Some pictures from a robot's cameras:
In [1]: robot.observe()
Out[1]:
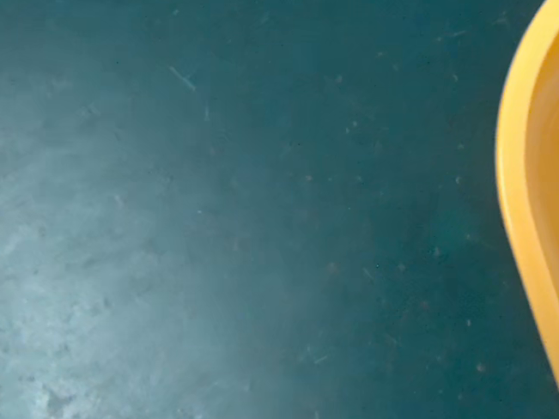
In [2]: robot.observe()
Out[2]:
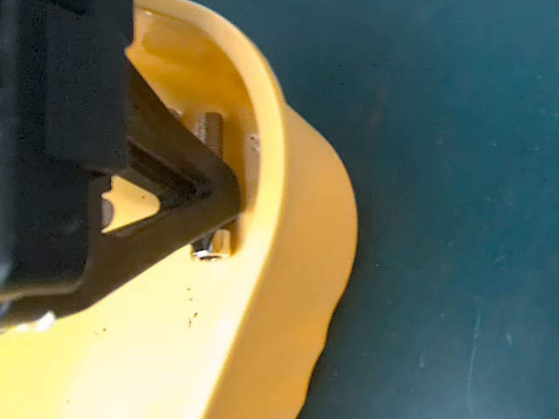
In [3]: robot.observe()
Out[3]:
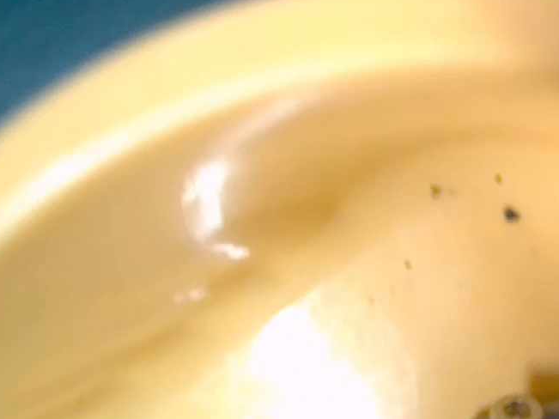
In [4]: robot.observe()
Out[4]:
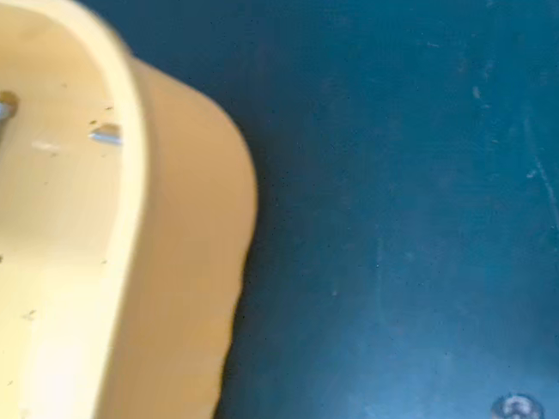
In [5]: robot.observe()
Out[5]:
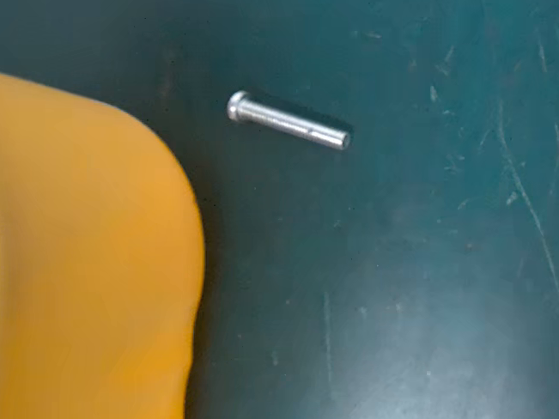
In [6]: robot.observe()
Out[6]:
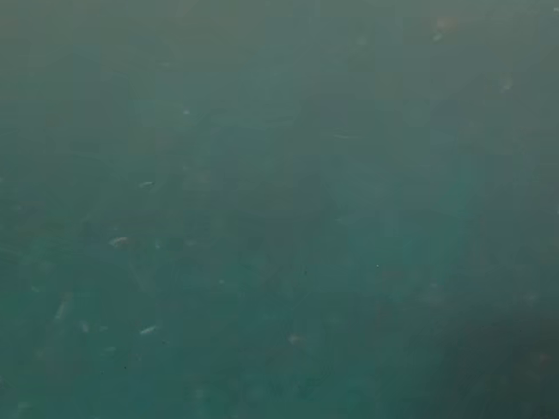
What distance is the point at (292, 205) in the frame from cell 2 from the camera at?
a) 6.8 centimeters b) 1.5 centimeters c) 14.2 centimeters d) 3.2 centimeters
c)
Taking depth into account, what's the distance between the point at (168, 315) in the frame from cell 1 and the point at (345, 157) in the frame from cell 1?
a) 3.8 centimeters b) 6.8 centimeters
b)
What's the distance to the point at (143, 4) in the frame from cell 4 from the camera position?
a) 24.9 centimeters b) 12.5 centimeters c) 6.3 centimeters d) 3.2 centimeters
a)
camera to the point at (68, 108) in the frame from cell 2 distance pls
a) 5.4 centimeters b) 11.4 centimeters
b)
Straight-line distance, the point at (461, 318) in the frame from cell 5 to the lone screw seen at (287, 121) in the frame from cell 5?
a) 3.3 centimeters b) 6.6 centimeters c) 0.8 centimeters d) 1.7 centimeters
b)
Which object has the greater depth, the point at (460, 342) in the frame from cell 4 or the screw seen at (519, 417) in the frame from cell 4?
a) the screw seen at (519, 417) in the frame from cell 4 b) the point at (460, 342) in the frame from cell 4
b)
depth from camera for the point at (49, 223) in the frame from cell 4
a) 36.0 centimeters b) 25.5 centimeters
b)
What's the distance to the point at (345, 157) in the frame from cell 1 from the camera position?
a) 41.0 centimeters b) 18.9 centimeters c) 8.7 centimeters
b)
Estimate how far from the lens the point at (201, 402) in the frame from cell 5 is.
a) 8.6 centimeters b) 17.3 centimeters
b)
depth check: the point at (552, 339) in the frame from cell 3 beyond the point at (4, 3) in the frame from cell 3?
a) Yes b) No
b)
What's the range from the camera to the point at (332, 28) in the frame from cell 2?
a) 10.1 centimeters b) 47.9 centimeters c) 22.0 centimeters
c)
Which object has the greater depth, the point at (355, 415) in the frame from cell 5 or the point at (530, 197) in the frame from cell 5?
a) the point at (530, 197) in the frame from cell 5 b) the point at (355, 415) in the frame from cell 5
b)
